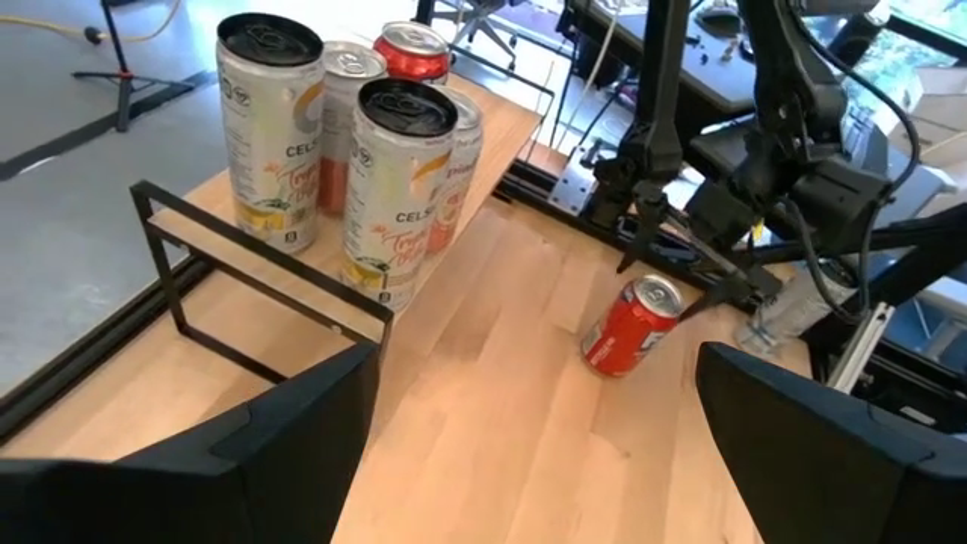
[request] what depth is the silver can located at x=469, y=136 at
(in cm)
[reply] 33.4 centimetres
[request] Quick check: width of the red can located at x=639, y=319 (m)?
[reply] 0.058 metres
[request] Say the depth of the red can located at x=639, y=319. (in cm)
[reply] 48.9 centimetres
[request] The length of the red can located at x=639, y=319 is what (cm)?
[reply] 13.0 centimetres
